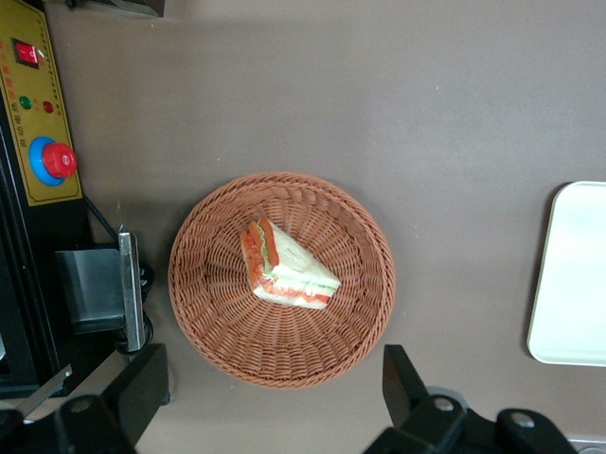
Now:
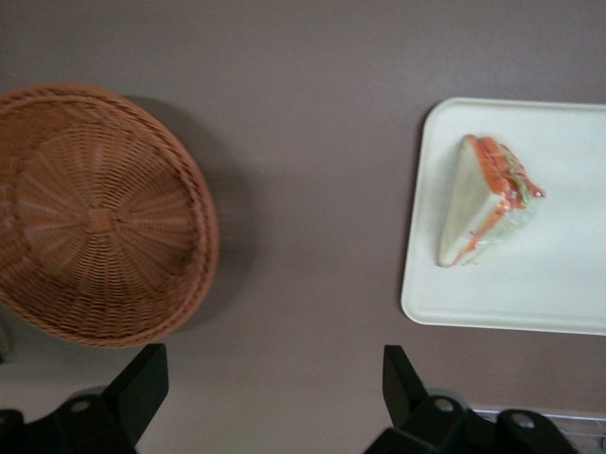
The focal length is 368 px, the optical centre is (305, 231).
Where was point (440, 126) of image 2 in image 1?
[566, 203]
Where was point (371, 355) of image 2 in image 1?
[497, 392]
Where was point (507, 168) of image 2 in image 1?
out of view
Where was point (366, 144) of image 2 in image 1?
[504, 215]
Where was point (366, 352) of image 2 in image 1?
[493, 389]
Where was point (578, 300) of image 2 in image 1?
out of view
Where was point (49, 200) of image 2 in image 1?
[237, 261]
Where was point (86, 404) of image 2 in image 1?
on the gripper
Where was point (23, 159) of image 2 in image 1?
[222, 227]
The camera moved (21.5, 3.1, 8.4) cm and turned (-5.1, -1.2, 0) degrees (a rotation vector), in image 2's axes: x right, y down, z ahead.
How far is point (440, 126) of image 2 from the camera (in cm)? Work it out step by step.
Same point in image 1: (566, 203)
Lens distortion: small
Corrected for the turn = (566, 203) rotated by (5.1, 1.2, 0) degrees = (581, 169)
Disparity in x = 581 - 440 = 141 px
Pixels from centre = 581 - 305 = 276 px
Depth = (focal length * move right - pixels from centre * move ahead) / disparity = (368 * 21.5 - 276 * 8.4) / 141 = (7912 - 2318.4) / 141 = 5593.6 / 141 = 39.7 cm
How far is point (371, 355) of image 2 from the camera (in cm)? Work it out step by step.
Same point in image 1: (497, 392)
Lens distortion: small
Corrected for the turn = (497, 392) rotated by (5.1, 1.2, 0) degrees = (500, 356)
Disparity in x = 500 - 371 = 129 px
Pixels from centre = 500 - 305 = 195 px
Depth = (focal length * move right - pixels from centre * move ahead) / disparity = (368 * 21.5 - 195 * 8.4) / 129 = (7912 - 1638) / 129 = 6274 / 129 = 48.6 cm
